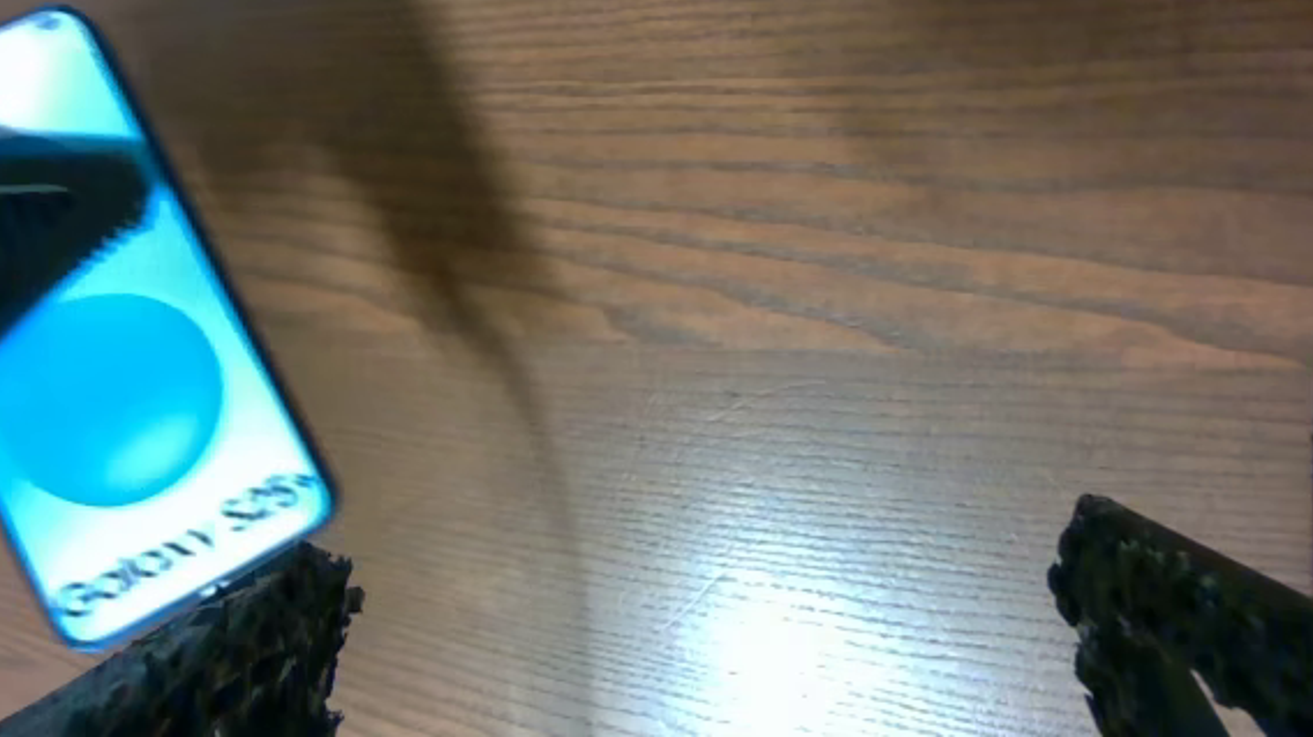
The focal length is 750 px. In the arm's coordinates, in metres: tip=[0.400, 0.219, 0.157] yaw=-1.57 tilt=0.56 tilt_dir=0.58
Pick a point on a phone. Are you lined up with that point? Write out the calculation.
Phone: pixel (130, 435)
Going straight down, the gripper lands at: (833, 438)
Offset right in the image ~ -0.162 m
Offset up in the image ~ 0.007 m
Image right, in the arm's axes = (cos(yaw), sin(yaw)) = (cos(-1.57), sin(-1.57)) = (0.001, -1.000)
Image up, in the arm's axes = (-sin(yaw), cos(yaw)) = (1.000, 0.001)
Move = offset right * image right + offset up * image up = -0.162 * (0.001, -1.000) + 0.007 * (1.000, 0.001) = (0.007, 0.162) m
Goal = tip + move = (0.400, 0.219) + (0.007, 0.162) = (0.407, 0.381) m
Length of the move = sqrt(0.007**2 + 0.162**2) = 0.162 m
Lined up (within 0.02 m)? 0.162 >= 0.02, so no
